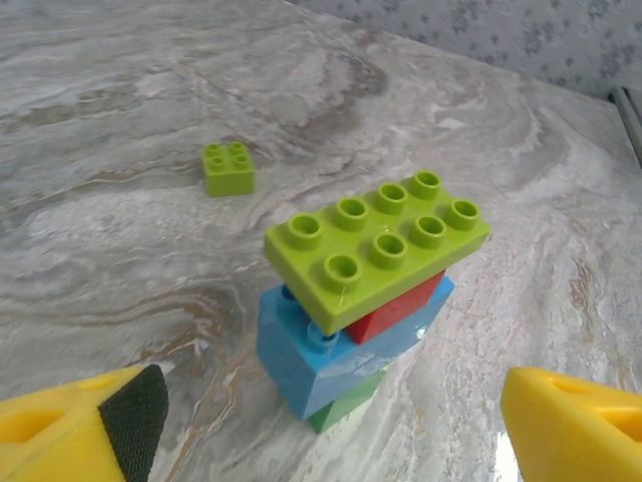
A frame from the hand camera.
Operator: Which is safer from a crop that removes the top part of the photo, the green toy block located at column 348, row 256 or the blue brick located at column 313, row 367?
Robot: the blue brick
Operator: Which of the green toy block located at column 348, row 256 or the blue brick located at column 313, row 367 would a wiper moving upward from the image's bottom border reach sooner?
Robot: the blue brick
